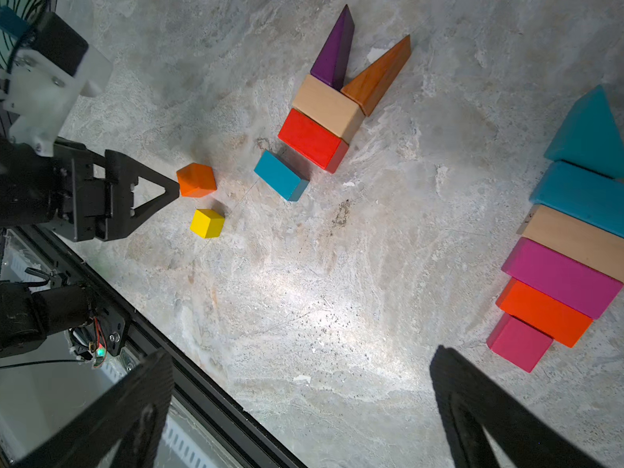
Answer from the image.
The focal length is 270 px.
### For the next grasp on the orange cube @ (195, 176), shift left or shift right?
left

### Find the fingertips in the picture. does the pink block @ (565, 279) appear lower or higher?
higher

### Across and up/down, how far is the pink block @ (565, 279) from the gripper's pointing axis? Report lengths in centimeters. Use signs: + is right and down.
(19.0, 2.5)

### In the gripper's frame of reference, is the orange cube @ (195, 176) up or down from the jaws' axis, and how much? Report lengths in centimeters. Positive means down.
-0.8

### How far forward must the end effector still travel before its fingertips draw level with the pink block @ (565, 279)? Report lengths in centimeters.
9.5

